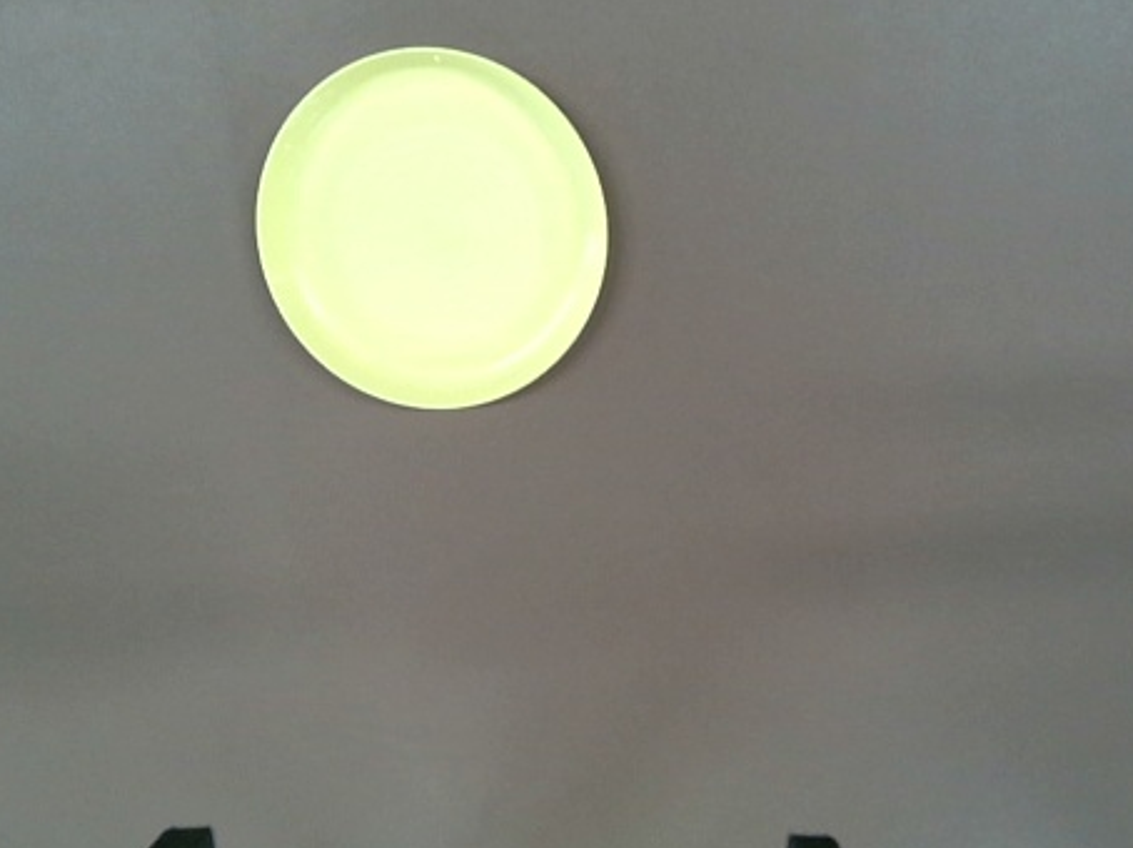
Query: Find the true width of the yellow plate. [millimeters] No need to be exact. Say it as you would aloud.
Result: one hundred eighty-four millimetres
